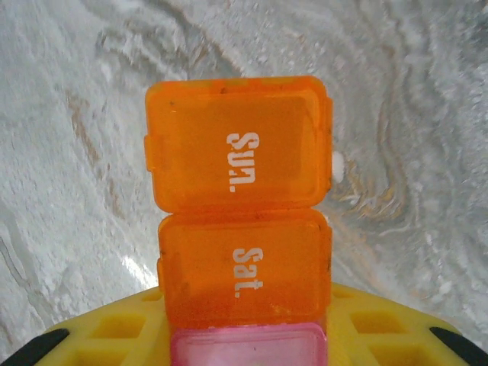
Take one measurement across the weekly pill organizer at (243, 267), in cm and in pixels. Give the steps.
Real size ≈ 3.6 cm
Edge pixels: (163, 221), (325, 221)
Size in the image = 325 − 163 = 162 px
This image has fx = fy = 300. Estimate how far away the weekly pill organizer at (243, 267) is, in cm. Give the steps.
Distance = focal length × real size ÷ size in the image = 300 × 3.6 ÷ 162 = 6.7 cm
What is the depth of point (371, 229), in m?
0.20
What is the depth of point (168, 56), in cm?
24.2
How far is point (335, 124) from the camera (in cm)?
21.1
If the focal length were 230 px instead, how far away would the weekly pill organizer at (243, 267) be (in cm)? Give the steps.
Distance = focal length × real size ÷ size in the image = 230 × 3.6 ÷ 162 = 5.1 cm
